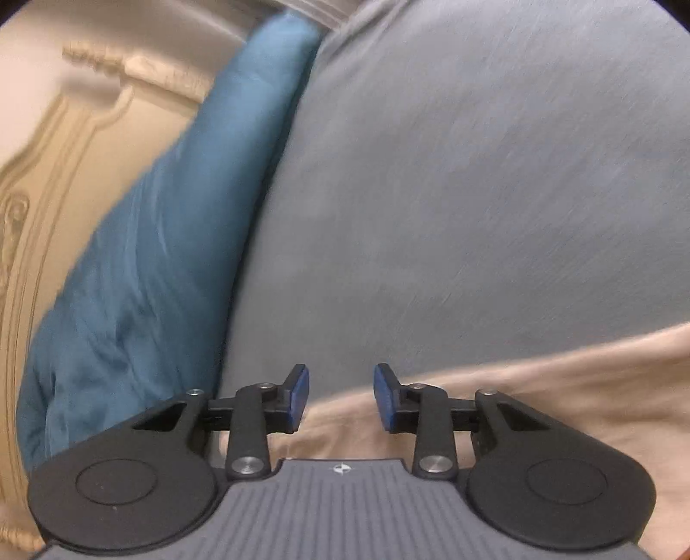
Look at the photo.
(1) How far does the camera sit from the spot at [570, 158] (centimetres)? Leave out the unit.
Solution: 11.1
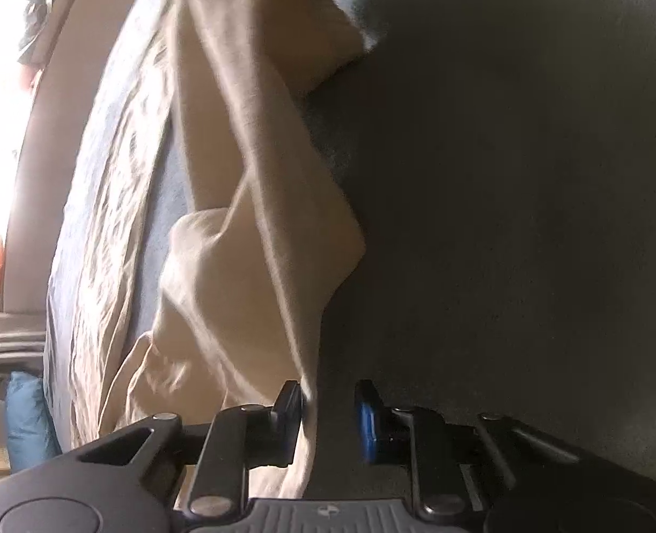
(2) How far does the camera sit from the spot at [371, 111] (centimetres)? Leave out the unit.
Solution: 13.7
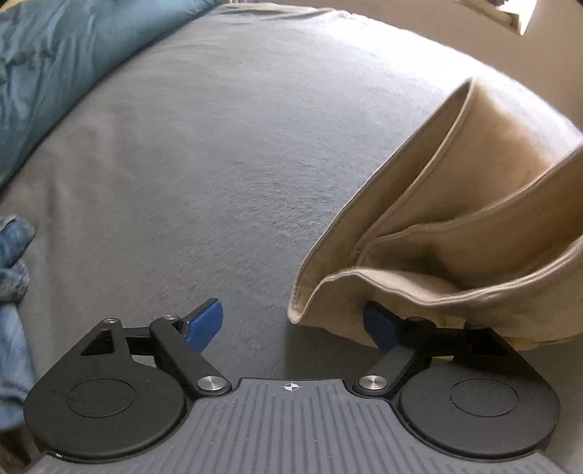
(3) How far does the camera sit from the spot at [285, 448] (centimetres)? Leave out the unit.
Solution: 4.2
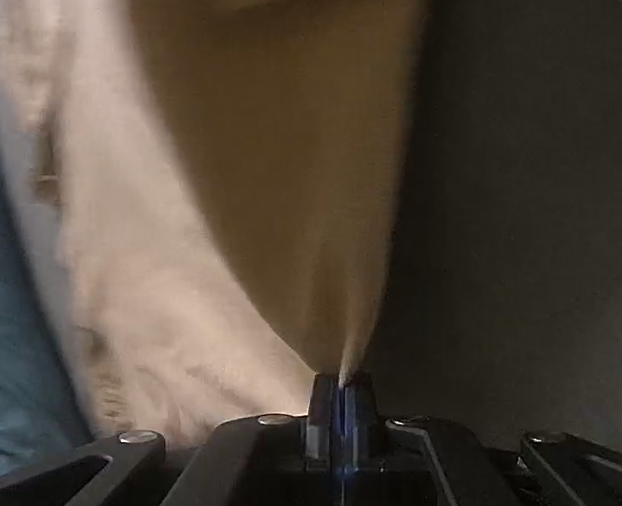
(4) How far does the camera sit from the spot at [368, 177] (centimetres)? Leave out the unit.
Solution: 11.2
